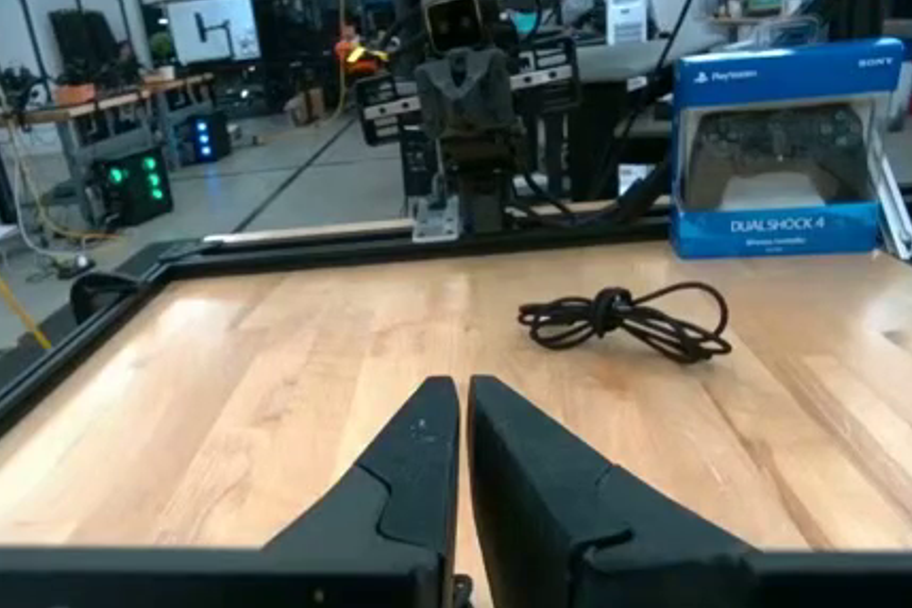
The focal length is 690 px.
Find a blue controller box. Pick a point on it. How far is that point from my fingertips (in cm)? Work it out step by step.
Where the fingertips would meet: pixel (460, 416), depth ≈ 11.0 cm
Blue controller box: pixel (777, 147), depth ≈ 62.3 cm
Ahead = object depth - fingertip depth = 62.3 - 11.0 = 51.3 cm
Right of the fingertips ≈ 33.6 cm
Down from the fingertips ≈ -15.4 cm
Total distance = √(ahead² + right² + down²) = √(51.3² + 33.6² + (-15.4)²) = 63.2 cm
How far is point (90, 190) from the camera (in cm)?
463.9
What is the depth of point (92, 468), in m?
0.439
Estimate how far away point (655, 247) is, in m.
0.704
